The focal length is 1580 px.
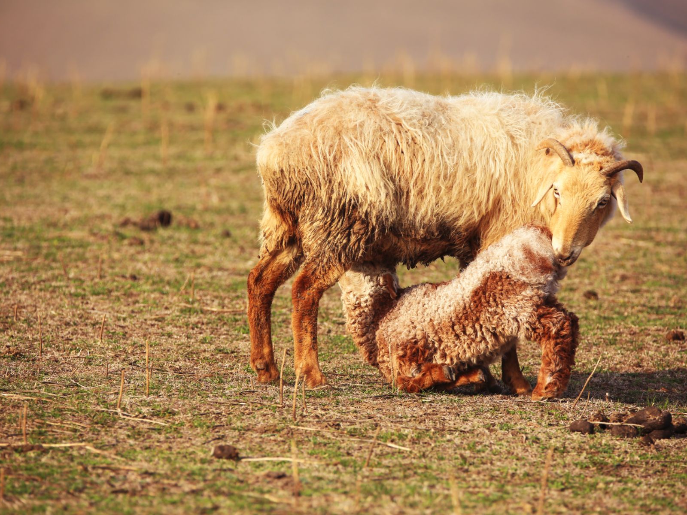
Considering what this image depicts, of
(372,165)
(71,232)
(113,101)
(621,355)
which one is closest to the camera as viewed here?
(372,165)

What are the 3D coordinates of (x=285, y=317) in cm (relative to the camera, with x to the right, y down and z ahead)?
(-64, 67, 1756)

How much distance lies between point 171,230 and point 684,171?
1443cm

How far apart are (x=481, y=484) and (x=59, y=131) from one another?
33.4m

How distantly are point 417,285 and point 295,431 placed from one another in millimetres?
3191

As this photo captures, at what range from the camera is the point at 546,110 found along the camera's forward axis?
1431cm

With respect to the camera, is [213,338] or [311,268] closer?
[311,268]

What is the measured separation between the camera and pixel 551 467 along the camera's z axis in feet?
31.8

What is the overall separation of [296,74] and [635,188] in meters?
30.2

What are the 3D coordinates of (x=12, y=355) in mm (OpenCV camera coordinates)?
(-2865, 845, 13666)

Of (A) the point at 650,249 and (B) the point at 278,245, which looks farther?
(A) the point at 650,249

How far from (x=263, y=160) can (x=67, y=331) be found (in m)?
3.26

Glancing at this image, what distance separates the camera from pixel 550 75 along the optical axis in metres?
61.3

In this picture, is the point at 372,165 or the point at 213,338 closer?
the point at 372,165

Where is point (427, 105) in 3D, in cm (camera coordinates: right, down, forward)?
(74, -133, 1382)

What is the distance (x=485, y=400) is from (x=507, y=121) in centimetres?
298

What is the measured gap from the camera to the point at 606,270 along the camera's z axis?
874 inches

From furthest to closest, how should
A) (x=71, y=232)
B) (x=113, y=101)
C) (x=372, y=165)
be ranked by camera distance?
(x=113, y=101) > (x=71, y=232) > (x=372, y=165)

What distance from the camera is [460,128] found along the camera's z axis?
1375 centimetres

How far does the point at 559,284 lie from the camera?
12573 millimetres

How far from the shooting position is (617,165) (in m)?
13.1

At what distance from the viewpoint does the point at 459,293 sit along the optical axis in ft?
40.6

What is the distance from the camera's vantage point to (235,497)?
27.9 feet
